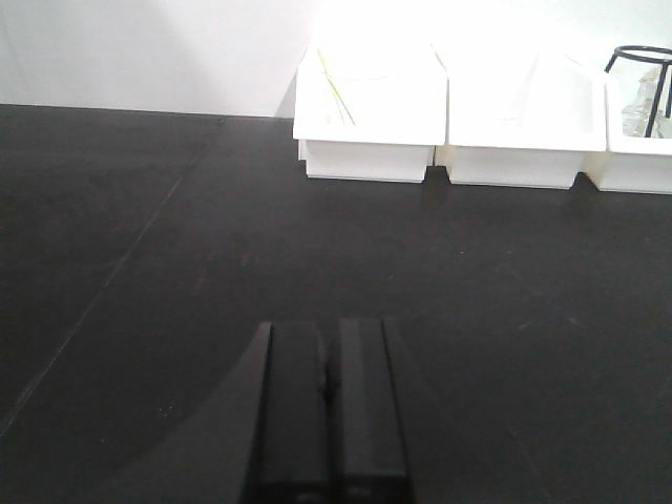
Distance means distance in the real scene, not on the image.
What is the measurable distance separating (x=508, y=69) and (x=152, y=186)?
47.6 cm

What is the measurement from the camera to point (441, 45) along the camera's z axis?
686 mm

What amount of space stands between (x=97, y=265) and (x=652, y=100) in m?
0.579

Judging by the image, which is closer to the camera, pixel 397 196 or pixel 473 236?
pixel 473 236

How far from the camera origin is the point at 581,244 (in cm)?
46.7

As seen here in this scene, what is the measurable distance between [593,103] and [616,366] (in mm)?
300

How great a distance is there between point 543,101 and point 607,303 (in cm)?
33.5

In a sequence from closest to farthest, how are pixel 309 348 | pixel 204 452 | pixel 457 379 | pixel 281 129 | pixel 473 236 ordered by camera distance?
pixel 204 452 < pixel 309 348 < pixel 457 379 < pixel 473 236 < pixel 281 129

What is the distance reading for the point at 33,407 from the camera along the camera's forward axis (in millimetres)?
295

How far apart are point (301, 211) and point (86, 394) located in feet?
0.839

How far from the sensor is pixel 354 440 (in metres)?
0.076

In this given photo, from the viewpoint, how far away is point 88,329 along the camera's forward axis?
35.2cm

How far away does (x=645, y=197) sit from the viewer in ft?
1.799

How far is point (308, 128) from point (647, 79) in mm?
373

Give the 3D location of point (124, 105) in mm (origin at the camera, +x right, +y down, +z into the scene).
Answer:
(-293, -181, 764)

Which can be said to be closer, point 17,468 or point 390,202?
point 17,468

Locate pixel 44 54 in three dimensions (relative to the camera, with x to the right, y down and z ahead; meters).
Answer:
(-0.390, -0.244, 0.729)

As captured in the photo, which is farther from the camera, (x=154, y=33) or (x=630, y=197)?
(x=154, y=33)

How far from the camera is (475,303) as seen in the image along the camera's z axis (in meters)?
0.386

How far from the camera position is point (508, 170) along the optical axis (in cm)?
54.6

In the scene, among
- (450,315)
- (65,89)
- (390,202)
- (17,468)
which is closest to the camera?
(17,468)

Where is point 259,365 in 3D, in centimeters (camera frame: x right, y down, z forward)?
(-1.2, 2.5, 9.4)

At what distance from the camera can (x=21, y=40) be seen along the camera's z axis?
2.361ft
